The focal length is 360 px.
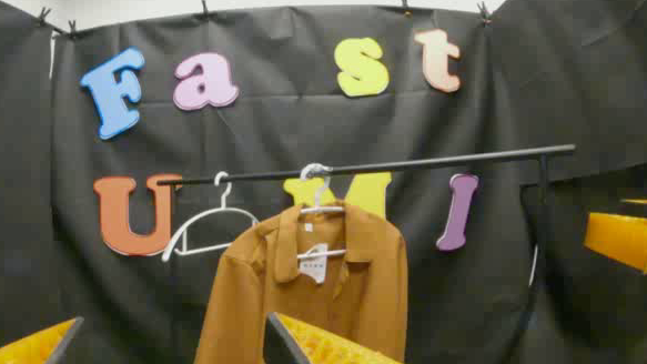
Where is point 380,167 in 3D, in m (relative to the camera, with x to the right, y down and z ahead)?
(0.097, -0.027, 0.595)

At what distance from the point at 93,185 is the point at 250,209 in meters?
0.51

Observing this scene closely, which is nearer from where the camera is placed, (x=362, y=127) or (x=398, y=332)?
(x=398, y=332)

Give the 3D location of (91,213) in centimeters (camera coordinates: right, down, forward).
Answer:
(-71.1, 12.2, 92.9)

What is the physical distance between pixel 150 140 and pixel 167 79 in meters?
0.24

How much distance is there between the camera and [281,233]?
1.955 ft

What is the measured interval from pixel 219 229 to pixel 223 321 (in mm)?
511

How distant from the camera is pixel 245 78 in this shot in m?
1.07

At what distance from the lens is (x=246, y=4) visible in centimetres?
111.5

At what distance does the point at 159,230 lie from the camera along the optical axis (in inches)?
38.91

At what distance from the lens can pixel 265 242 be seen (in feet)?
2.00

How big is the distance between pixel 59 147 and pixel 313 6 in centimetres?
103.6

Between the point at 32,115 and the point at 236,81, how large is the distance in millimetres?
669

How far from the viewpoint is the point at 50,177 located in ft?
2.84

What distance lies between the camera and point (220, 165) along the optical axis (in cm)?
104.5

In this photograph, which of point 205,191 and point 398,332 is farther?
point 205,191

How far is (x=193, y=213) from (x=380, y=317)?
0.67 m

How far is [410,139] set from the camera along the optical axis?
1.13 metres

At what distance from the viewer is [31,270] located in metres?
0.73

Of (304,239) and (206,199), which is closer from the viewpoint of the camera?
(304,239)

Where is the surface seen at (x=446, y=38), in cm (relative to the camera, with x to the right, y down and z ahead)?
(51.2, -56.9, 118.5)
